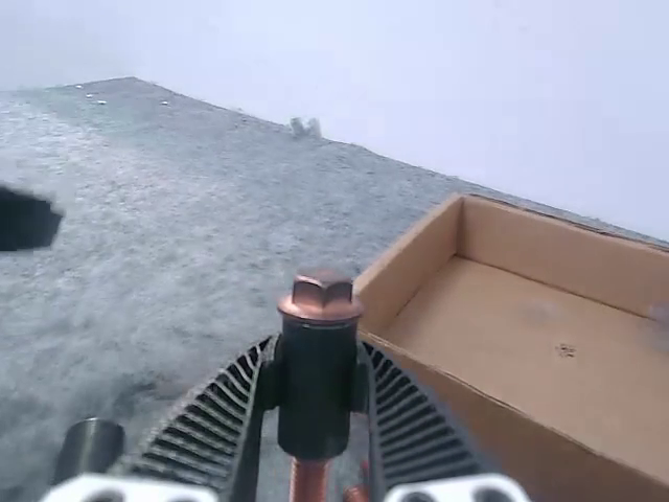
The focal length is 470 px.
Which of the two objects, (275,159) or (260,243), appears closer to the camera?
(260,243)

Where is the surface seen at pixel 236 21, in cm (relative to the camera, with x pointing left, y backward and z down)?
(11.4, -49.8, -24.2)

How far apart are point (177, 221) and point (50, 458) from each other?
6.84 inches

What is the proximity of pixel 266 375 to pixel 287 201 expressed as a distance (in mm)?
256

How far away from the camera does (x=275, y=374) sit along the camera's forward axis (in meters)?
0.114

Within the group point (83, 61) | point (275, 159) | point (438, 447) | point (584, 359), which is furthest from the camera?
point (83, 61)

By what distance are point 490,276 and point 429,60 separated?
208 millimetres

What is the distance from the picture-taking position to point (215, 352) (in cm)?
21.3

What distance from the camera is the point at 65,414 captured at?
6.91 inches

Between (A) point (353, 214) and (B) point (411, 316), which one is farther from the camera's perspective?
(A) point (353, 214)

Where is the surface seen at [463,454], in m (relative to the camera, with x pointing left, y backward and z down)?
(-0.021, -0.083, 0.036)

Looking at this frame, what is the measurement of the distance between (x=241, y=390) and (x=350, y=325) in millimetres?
29

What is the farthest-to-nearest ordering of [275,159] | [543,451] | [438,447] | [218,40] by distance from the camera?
1. [218,40]
2. [275,159]
3. [543,451]
4. [438,447]

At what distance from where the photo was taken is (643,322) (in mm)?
284

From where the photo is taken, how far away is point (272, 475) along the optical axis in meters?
0.169

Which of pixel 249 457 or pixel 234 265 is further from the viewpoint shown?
pixel 234 265

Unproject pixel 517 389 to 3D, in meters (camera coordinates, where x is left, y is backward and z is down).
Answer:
(-0.082, -0.223, 0.065)

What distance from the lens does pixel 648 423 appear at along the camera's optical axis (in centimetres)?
21.6

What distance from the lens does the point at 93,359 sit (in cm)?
20.0

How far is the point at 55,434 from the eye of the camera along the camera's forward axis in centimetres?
16.8

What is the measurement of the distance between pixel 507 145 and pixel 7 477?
38.4 centimetres

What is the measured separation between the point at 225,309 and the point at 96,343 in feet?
0.193

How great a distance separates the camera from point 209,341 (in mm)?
219
